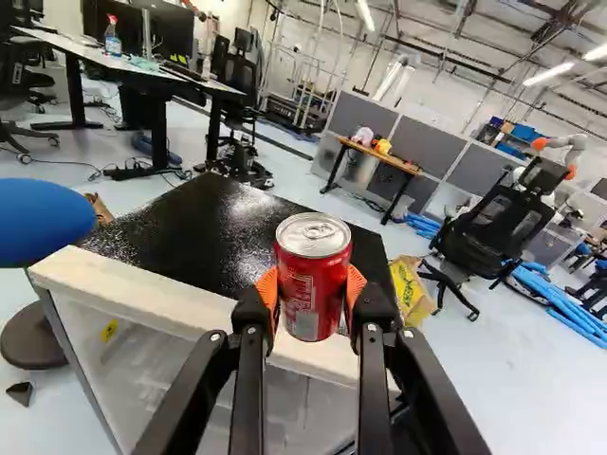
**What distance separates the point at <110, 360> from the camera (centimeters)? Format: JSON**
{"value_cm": 37}

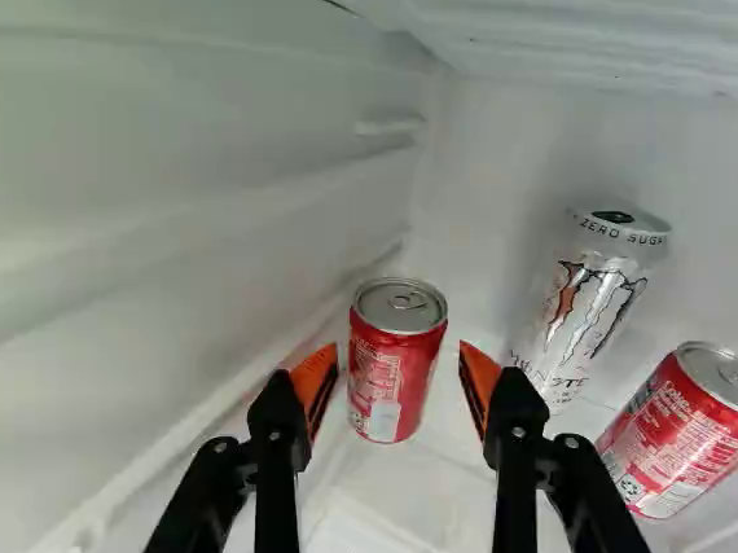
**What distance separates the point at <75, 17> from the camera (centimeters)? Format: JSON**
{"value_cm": 7}

